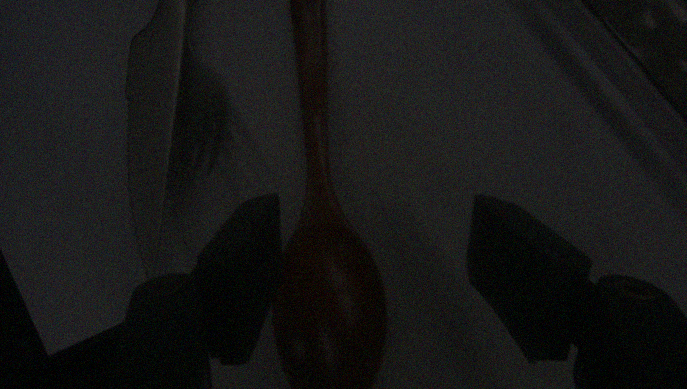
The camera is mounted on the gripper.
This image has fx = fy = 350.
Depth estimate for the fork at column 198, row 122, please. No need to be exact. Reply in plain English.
Around 0.15 m.

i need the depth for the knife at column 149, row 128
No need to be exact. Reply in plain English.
Roughly 0.13 m.

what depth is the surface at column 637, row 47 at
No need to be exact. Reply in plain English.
Maybe 0.13 m.

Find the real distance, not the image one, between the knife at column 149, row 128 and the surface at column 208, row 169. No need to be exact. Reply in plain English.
Around 0.03 m.

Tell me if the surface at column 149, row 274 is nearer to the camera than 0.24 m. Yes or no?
yes

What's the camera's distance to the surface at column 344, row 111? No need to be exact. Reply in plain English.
The surface at column 344, row 111 sits about 0.15 m away.

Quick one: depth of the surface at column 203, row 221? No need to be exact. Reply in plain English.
The surface at column 203, row 221 sits about 0.14 m away.

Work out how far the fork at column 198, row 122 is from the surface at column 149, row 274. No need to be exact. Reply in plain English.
Just about 0.06 m.

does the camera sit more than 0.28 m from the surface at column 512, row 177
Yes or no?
no

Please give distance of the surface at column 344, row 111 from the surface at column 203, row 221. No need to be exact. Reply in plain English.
Just about 0.07 m.

